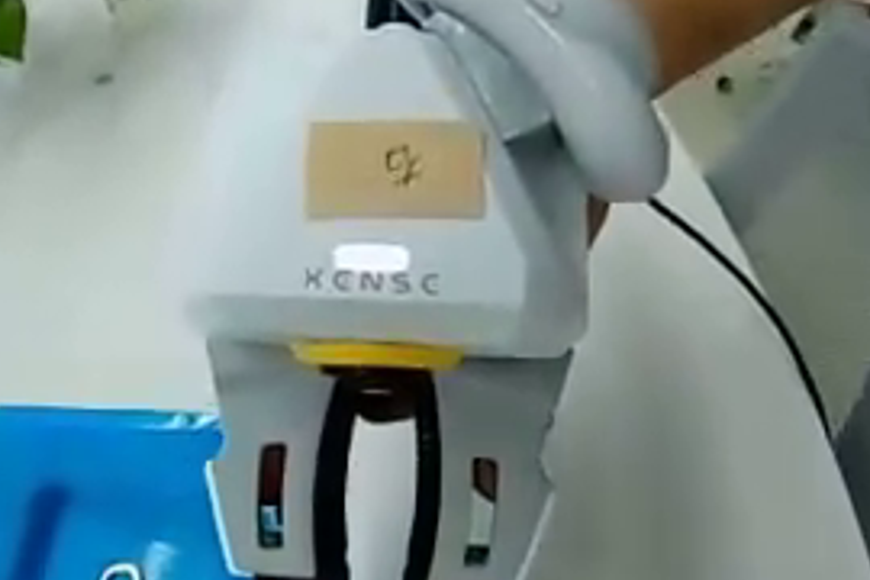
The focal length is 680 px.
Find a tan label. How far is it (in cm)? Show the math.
Position in the image: (365, 165)
Endpoints: (307, 169), (481, 169)
Apparent size = 481 - 307 = 174 px
Physical size ≈ 2.5 cm
Depth = focal length × physical size / apparent size = 680 × 2.5 / 174 = 9.8 cm
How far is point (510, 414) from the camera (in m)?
0.159
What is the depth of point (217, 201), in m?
0.098
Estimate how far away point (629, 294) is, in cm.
34.7
